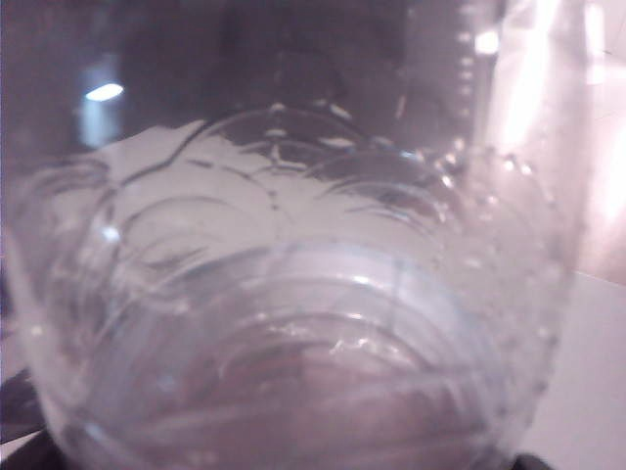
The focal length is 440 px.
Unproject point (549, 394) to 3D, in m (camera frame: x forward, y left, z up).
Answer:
(0.223, -0.115, -0.080)

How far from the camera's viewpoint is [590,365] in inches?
9.37

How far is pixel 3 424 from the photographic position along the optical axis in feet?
0.639

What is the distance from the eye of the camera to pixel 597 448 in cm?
19.8

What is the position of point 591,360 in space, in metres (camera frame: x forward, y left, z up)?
(0.241, -0.147, -0.069)

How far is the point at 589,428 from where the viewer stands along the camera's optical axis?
0.207m

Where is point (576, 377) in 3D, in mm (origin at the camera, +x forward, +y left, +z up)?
(232, -134, -75)

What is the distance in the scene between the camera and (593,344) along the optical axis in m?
0.251

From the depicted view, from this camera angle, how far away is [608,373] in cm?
23.4

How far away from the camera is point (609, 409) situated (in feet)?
0.706

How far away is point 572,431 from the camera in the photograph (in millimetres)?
205

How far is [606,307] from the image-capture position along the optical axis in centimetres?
27.6
